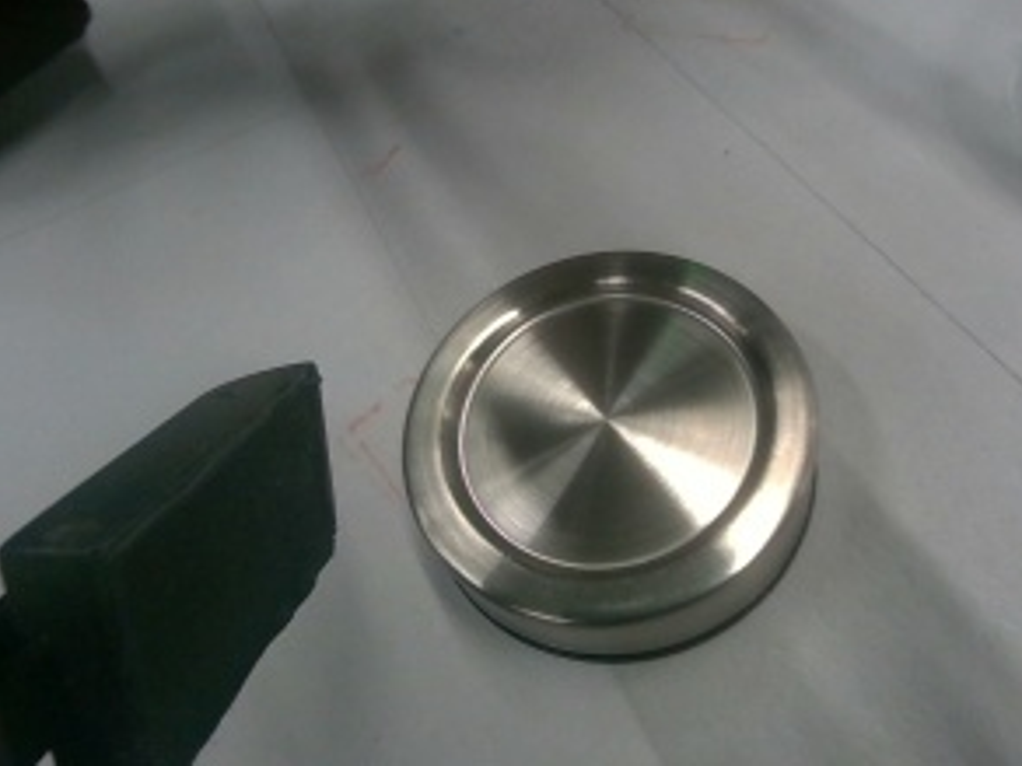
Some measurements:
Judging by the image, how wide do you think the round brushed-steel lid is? Around 0.068 m.
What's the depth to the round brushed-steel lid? Around 0.130 m.
